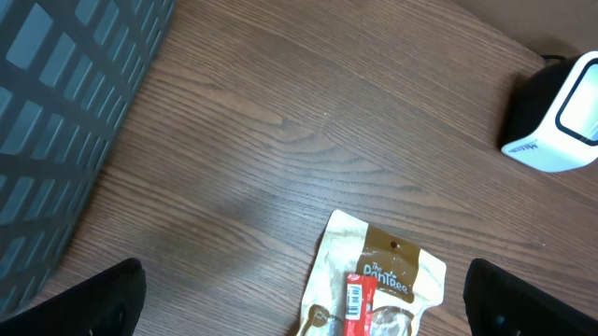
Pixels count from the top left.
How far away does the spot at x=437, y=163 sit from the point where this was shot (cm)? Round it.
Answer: 37 cm, roughly.
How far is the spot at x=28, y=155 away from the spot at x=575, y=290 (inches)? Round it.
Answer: Close to 23 in.
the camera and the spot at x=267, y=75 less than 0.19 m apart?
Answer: No
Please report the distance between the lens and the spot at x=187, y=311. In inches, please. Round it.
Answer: I'd say 12 in.
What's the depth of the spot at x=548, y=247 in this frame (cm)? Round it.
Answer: Close to 40 cm.
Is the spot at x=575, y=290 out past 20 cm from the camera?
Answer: Yes
